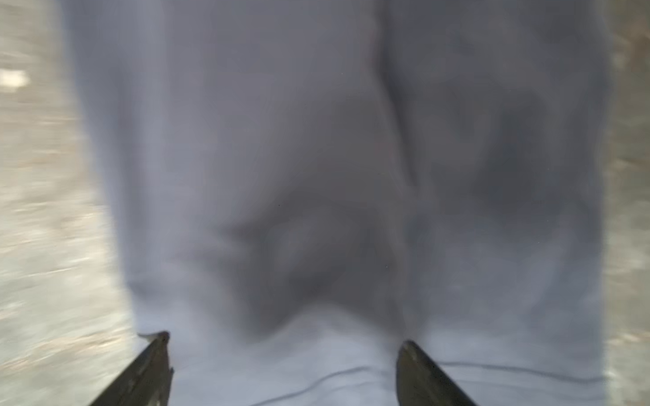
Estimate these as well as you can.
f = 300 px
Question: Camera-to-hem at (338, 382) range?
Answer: 15.1 centimetres

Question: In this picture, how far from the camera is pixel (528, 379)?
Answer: 14.8 centimetres

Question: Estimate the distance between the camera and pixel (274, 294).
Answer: 14.2 centimetres

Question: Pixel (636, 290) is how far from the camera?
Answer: 13.8 centimetres

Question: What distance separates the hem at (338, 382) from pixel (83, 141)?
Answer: 16.2 centimetres

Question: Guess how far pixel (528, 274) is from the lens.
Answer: 13.7 centimetres

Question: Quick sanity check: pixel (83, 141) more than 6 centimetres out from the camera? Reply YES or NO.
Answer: YES

